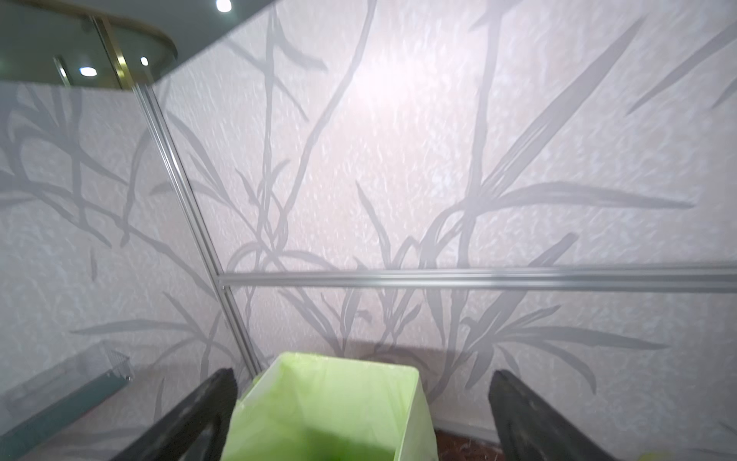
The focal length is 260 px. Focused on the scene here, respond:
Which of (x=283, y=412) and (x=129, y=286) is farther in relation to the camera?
(x=129, y=286)

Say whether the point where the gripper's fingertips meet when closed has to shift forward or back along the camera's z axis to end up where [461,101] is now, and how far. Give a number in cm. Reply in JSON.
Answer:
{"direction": "forward", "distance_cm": 33.8}

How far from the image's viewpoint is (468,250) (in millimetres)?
511

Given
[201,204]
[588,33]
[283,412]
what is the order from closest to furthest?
[588,33], [283,412], [201,204]

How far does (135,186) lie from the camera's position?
0.691 meters

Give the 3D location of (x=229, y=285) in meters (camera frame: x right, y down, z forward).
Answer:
(-0.418, 0.159, 0.837)

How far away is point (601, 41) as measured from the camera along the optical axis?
0.344m

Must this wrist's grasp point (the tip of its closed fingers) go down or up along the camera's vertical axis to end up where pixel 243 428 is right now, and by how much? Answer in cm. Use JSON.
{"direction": "down", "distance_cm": 24.3}

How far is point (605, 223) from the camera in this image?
407 millimetres

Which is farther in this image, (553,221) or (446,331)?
(446,331)

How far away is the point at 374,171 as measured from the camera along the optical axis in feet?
1.762

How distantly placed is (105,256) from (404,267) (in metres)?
0.719

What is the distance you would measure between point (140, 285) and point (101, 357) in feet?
0.548

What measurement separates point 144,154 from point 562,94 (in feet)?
3.111

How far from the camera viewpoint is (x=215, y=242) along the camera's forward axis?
82.6 centimetres

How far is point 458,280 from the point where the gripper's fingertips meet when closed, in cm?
45.7

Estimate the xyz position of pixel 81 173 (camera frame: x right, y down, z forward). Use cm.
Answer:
(-64.7, -13.0, 60.4)

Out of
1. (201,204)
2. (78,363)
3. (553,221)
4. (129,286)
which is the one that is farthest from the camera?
(201,204)

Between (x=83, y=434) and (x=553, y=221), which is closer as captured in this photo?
(x=553, y=221)

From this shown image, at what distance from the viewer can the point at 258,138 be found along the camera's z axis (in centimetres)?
62.8

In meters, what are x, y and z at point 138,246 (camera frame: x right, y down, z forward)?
(-0.584, 0.033, 0.688)

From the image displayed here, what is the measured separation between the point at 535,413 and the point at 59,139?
0.910 meters

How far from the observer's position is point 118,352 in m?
0.599

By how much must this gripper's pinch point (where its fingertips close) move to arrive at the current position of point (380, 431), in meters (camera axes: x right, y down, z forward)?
(0.041, 0.296, 0.389)

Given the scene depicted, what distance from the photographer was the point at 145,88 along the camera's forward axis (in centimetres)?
70.0

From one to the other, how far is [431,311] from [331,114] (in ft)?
1.500

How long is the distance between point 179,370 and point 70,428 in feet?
0.722
